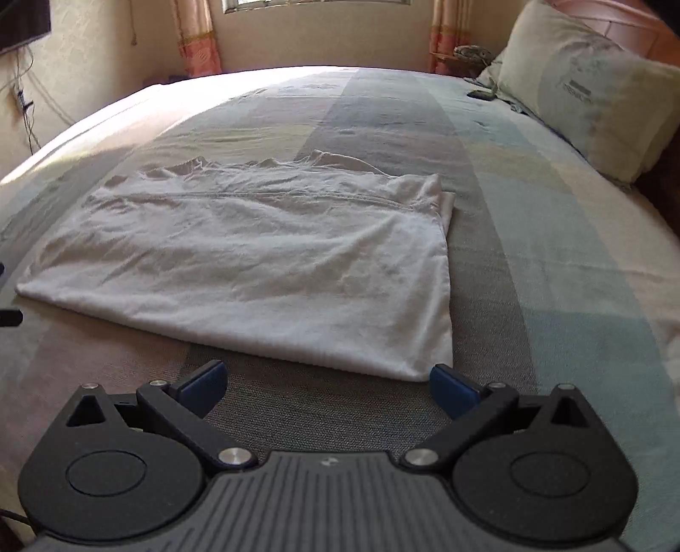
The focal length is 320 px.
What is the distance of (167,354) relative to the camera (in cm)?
19.3

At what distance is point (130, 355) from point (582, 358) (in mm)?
335

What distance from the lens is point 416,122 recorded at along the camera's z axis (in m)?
0.501

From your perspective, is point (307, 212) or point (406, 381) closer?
point (406, 381)

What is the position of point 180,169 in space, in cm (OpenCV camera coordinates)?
(-21.5, -17.4, 39.3)

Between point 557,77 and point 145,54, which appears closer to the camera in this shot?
point 557,77

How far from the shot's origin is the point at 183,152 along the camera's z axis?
43.9 cm

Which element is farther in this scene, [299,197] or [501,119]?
[501,119]

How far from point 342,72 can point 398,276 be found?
1147 millimetres

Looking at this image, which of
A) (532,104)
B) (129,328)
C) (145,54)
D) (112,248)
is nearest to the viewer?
(129,328)

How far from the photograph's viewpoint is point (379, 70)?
43.80 inches

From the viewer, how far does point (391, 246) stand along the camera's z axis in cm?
25.9

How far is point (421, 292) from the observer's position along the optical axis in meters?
0.225

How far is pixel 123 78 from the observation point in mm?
1644

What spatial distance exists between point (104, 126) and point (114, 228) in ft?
2.607

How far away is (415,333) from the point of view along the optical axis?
0.653 feet

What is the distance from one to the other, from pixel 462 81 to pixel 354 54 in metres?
1.223

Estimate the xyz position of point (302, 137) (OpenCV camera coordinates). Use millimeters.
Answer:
(-42, -234, 441)

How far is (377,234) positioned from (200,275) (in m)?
0.153

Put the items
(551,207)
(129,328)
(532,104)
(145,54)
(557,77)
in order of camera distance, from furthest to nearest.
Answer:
(145,54), (532,104), (557,77), (551,207), (129,328)

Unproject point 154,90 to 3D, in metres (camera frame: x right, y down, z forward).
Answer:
(-0.872, -0.995, 1.153)

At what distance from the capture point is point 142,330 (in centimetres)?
20.7

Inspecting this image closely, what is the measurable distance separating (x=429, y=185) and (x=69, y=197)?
21.94 inches
